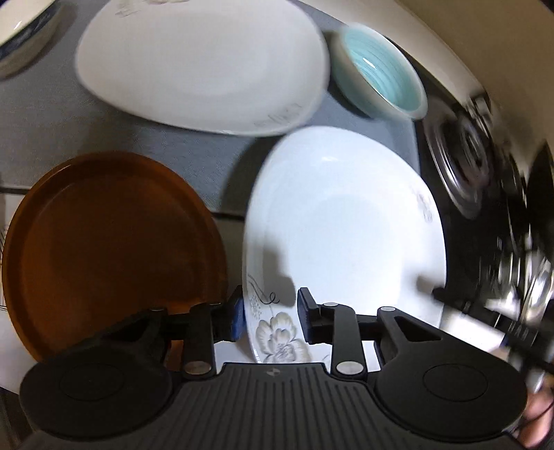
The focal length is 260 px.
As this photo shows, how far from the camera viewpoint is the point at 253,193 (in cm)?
15.6

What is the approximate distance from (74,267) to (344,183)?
8.03 inches

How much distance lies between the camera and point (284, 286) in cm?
17.2

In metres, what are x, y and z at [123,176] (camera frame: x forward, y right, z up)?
(0.138, -0.094, 0.035)

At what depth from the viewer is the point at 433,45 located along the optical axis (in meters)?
0.368

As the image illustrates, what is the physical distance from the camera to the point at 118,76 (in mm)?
135

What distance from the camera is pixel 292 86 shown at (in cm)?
19.0

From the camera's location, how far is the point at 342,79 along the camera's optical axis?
21.3 cm

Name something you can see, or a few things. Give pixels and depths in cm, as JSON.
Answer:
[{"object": "brown plate", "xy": [111, 242], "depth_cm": 13.2}, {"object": "white flowered plate", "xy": [346, 235], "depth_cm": 20.6}, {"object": "teal bowl", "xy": [384, 73], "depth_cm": 25.1}, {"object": "hob", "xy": [464, 163], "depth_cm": 29.2}]

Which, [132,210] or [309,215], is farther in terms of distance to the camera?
[309,215]

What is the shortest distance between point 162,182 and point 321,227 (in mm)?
117

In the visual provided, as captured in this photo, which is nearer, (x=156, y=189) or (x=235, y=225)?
(x=156, y=189)

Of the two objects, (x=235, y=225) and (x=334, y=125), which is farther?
(x=334, y=125)

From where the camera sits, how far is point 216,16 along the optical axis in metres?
0.183

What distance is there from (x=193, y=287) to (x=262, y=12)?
26.5 centimetres

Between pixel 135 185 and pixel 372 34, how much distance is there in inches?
11.58

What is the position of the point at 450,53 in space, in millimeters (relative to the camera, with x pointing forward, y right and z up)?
(374, 387, 396)

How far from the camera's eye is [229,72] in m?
0.180
